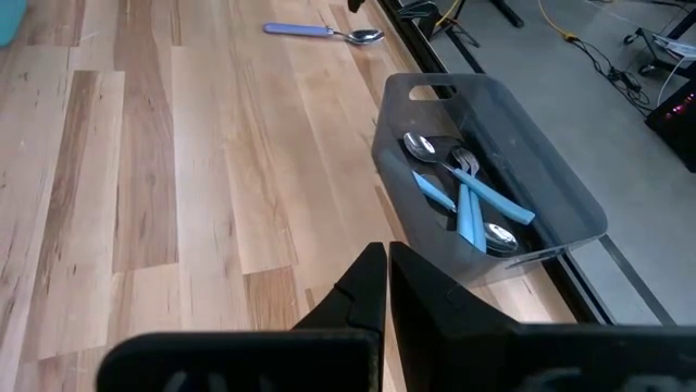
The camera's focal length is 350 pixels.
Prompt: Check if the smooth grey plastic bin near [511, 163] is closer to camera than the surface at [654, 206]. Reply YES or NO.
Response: YES

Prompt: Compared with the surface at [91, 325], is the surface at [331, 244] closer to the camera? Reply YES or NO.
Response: NO

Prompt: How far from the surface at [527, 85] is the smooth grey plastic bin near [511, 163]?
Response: 2242 mm

